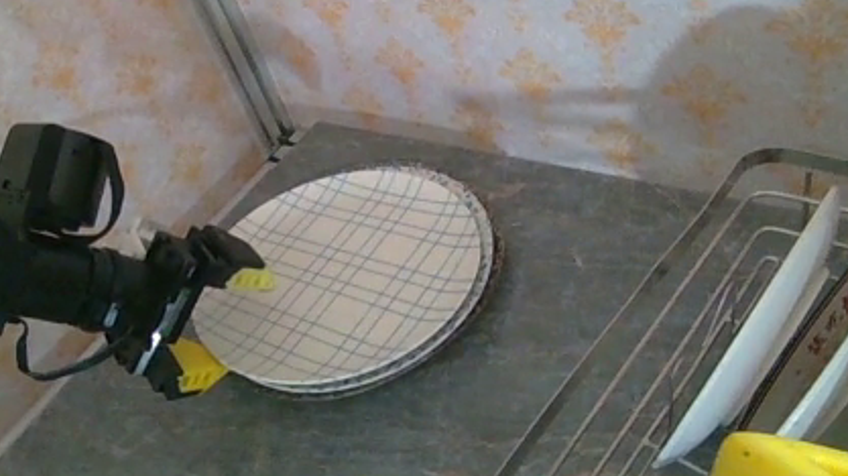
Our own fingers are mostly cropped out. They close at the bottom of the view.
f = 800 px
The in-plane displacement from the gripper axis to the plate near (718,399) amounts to 192 mm right and 185 mm down.
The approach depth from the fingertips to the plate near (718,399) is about 219 mm.
